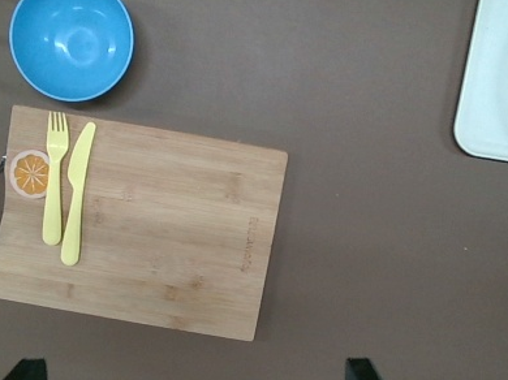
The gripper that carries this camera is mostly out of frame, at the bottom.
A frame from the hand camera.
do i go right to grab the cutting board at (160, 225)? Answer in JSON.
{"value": false}

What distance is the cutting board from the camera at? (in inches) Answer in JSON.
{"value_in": 23.9}

